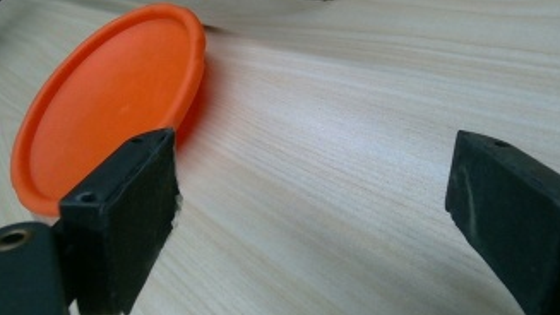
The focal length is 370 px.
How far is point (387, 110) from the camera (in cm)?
16.0
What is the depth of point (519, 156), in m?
0.08
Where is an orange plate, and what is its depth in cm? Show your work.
Location: (117, 91)
Opposite edges: (13, 170), (203, 30)
Size in the image = √((203 - 13)² + (170 - 30)²) = 236 px
Physical size ≈ 14.7 cm
Depth = focal length × physical size / size in the image = 370 × 14.7 / 236 = 23.0 cm
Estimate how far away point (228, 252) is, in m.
0.15
